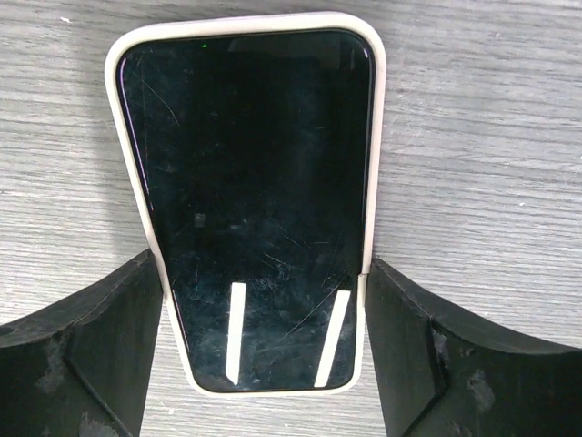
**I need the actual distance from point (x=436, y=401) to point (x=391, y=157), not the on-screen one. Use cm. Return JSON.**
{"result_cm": 7.6}

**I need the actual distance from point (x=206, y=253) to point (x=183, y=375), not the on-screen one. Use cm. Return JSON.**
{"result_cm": 8.4}

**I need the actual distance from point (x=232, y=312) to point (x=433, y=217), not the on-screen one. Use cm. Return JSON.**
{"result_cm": 8.2}

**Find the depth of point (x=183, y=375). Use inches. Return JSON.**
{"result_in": 7.3}

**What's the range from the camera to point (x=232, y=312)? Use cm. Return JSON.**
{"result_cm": 15.0}

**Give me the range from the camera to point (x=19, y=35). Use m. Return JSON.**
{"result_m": 0.108}

